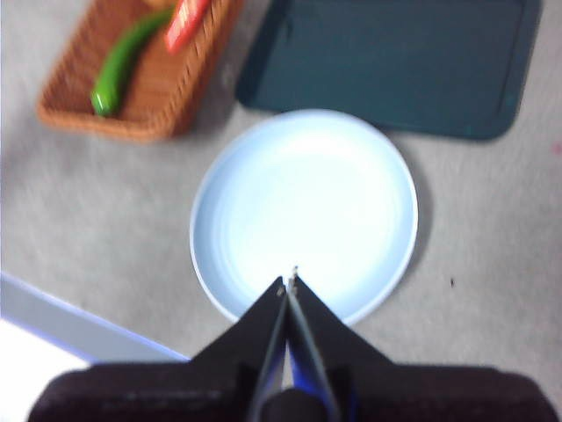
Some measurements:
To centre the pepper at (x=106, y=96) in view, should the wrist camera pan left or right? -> Left
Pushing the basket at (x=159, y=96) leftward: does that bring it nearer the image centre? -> No
